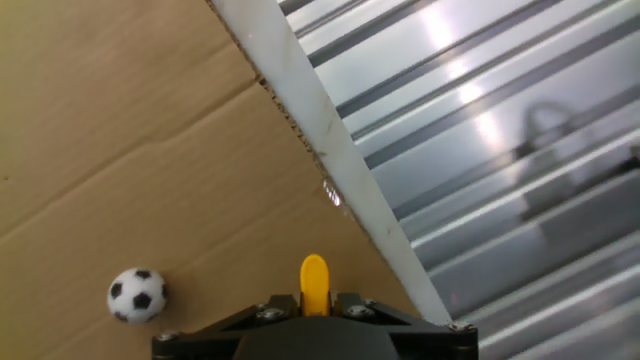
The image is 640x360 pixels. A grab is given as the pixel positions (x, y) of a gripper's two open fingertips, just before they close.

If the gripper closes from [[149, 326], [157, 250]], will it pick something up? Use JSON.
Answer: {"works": true}

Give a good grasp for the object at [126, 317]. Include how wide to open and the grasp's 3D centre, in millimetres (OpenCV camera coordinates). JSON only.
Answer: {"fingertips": [[128, 252], [171, 325]], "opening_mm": 57, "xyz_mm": [-117, 76, 306]}

